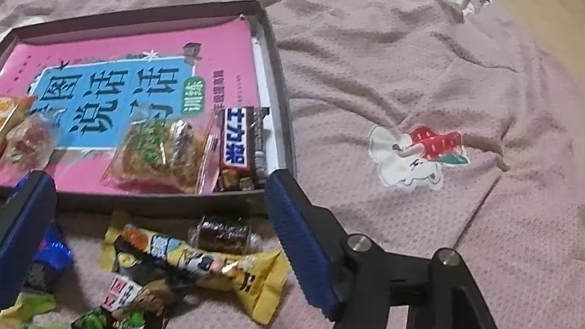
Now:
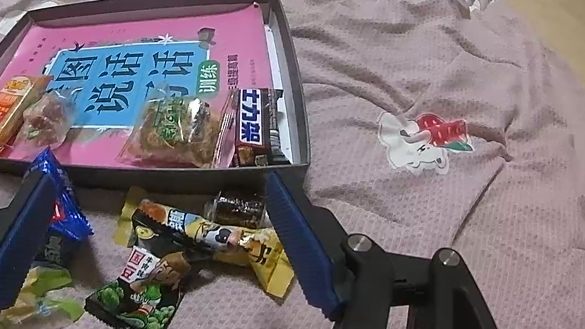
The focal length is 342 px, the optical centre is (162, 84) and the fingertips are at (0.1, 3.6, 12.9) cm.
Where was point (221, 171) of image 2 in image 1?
[204, 196]
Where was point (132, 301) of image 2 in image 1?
out of view
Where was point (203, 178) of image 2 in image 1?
[186, 203]
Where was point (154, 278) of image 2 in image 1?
[137, 306]
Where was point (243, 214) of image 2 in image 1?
[227, 240]
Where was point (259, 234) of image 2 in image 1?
[243, 262]
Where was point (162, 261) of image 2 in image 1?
[144, 289]
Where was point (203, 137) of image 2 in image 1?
[186, 161]
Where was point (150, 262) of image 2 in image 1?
[132, 291]
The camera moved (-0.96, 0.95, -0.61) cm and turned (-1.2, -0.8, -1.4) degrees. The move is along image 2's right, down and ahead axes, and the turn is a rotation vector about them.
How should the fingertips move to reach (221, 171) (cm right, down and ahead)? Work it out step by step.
Match in image 1: (204, 196)
Lens distortion: too large to triangulate
Estimated depth ≈ 19.0 cm
Right of the camera ≈ 3.4 cm
Down from the camera ≈ 5.0 cm
From the fingertips = (right, down, depth) − fingertips = (3.4, 5.0, 19.0) − (0.1, 3.6, 12.9) = (3.3, 1.4, 6.1) cm
Would the fingertips close on that exact spot? no
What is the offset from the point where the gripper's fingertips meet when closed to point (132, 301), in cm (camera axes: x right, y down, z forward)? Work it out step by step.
Match in image 1: out of view, so can't triangulate
Estimated depth ≈ 15.0 cm
Right of the camera ≈ -1.5 cm
Down from the camera ≈ 11.2 cm
From the fingertips = (right, down, depth) − fingertips = (-1.5, 11.2, 15.0) − (0.1, 3.6, 12.9) = (-1.6, 7.6, 2.1) cm
Would the fingertips close on that exact spot? no
